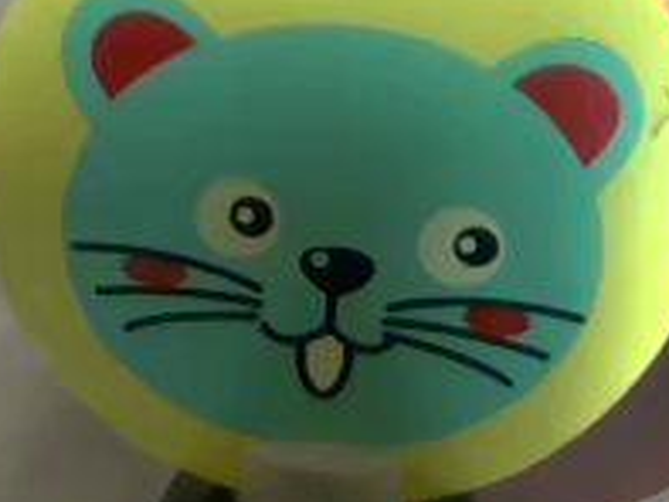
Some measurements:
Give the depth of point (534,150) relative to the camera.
7.9 centimetres
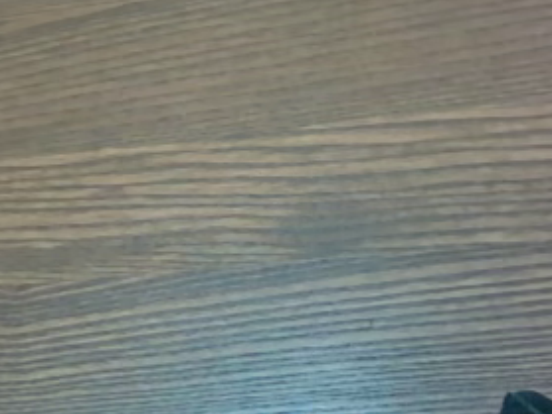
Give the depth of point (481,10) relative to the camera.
34.5 centimetres
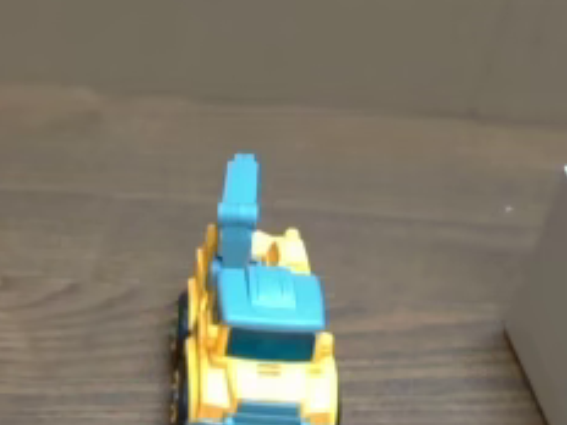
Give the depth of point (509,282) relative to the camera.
46.1 centimetres
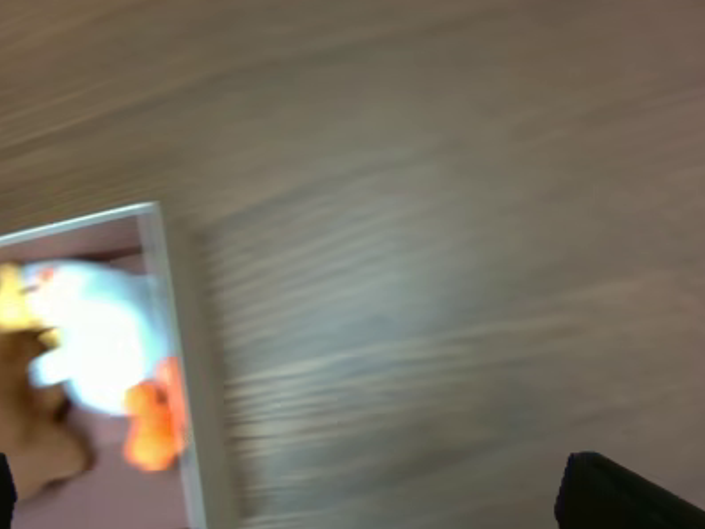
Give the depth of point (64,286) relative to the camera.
33.7 centimetres
